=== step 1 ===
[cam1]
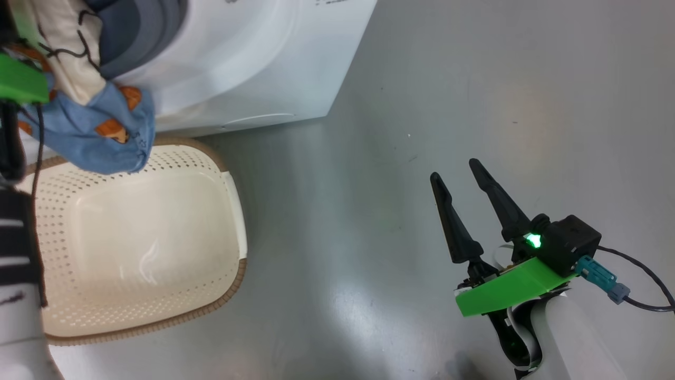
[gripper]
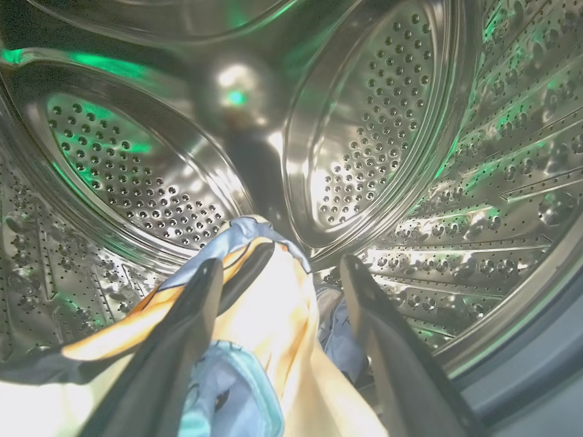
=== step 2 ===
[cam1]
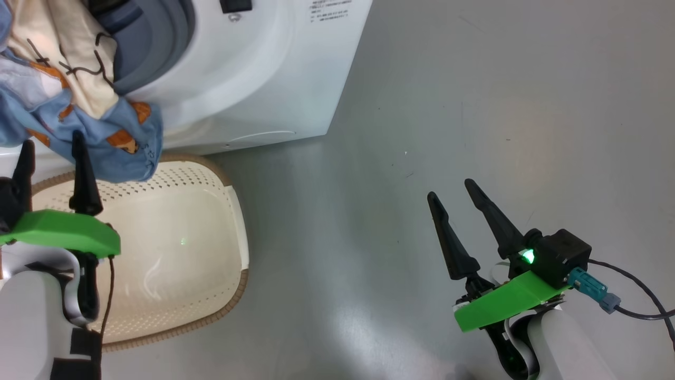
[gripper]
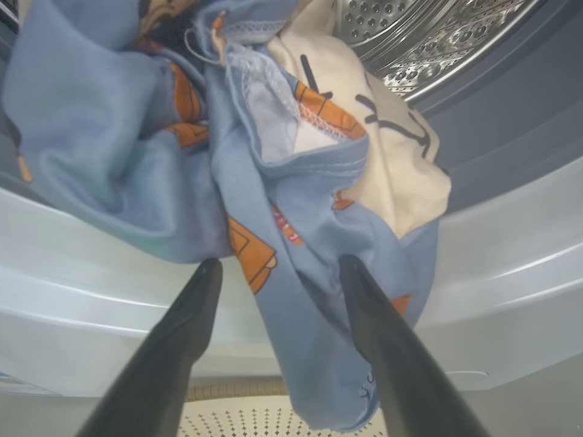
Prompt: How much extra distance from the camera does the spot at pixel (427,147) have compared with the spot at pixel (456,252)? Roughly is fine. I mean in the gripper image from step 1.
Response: My estimate is 56 mm.

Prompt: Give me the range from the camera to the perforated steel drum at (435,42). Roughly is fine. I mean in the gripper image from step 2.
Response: Approximately 348 mm.

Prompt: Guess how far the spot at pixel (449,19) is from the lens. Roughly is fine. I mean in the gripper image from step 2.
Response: The spot at pixel (449,19) sits about 342 mm away.

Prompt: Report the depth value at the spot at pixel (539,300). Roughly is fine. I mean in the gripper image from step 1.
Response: Depth: 136 mm.

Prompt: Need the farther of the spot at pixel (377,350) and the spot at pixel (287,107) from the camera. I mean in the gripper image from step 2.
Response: The farther one is the spot at pixel (287,107).

